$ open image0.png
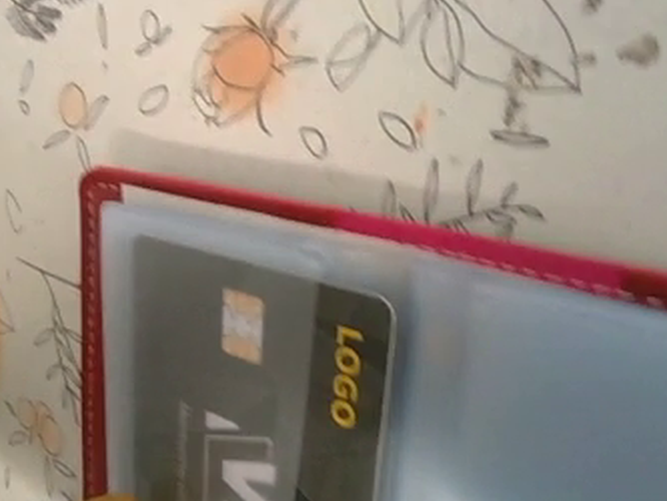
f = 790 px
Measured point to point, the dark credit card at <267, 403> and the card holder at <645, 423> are 5.5 centimeters apart.
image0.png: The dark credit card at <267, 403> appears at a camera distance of 12.4 centimeters.
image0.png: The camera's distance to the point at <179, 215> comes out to 13.3 centimeters.
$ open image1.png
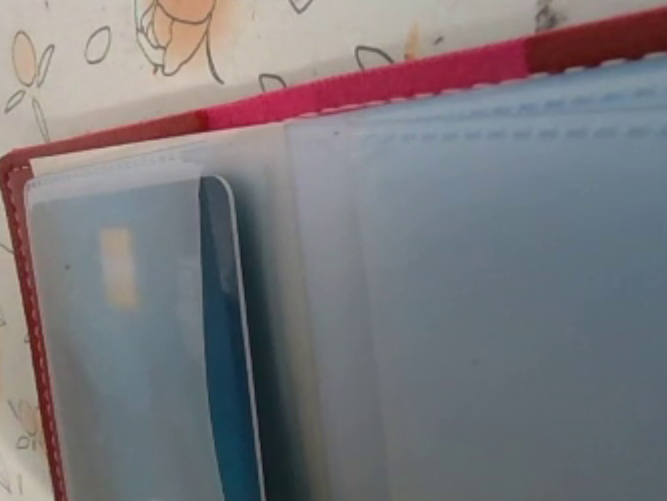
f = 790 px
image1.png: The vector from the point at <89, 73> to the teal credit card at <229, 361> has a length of 5.4 centimeters.
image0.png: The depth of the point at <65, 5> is 16.6 centimeters.
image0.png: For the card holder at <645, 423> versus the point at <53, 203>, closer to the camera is the card holder at <645, 423>.
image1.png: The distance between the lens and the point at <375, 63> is 8.1 centimeters.
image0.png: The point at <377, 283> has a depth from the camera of 11.3 centimeters.
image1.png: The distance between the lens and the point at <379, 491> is 8.7 centimeters.
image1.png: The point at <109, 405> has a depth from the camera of 11.7 centimeters.
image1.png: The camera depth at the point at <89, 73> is 12.0 centimeters.
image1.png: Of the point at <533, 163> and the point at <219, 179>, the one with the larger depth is the point at <219, 179>.
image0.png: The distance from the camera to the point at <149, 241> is 13.6 centimeters.
